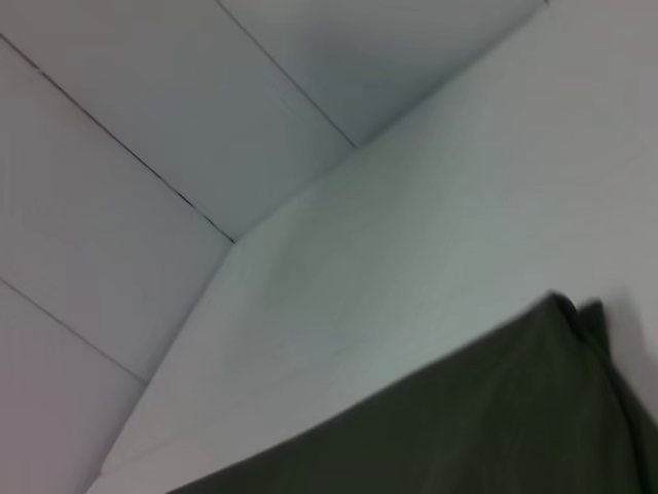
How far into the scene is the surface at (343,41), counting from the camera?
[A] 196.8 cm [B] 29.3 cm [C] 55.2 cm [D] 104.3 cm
[D] 104.3 cm
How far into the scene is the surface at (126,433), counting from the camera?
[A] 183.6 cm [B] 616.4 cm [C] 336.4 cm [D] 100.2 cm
[D] 100.2 cm
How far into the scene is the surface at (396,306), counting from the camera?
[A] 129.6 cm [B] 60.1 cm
[B] 60.1 cm
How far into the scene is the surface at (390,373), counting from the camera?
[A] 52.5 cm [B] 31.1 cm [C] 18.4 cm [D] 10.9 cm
[A] 52.5 cm
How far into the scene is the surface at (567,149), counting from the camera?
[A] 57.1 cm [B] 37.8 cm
[A] 57.1 cm
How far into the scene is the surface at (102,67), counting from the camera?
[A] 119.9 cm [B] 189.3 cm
[A] 119.9 cm
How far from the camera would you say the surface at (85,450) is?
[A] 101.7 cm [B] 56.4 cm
[A] 101.7 cm
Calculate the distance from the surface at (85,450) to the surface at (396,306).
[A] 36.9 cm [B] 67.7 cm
[B] 67.7 cm
